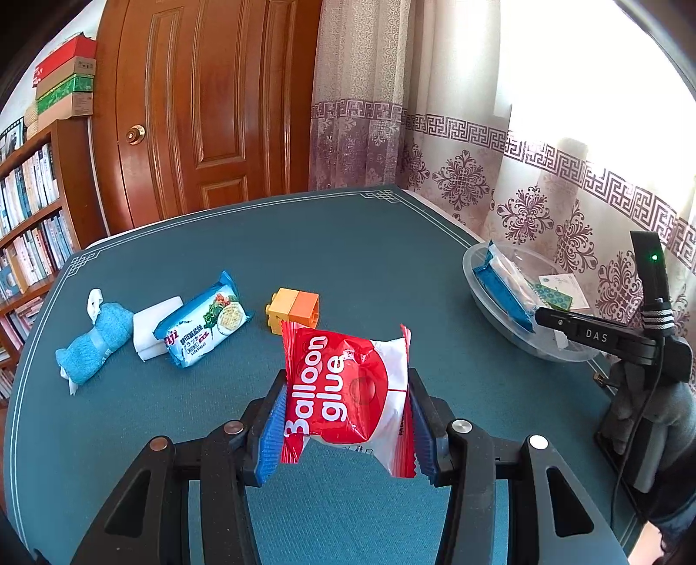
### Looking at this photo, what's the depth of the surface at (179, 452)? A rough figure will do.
6 centimetres

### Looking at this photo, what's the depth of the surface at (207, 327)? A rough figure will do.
20 centimetres

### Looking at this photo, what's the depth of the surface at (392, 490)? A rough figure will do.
15 centimetres

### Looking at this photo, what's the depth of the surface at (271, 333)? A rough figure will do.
24 centimetres

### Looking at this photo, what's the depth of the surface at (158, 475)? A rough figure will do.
5 centimetres

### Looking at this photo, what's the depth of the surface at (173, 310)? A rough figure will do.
21 centimetres

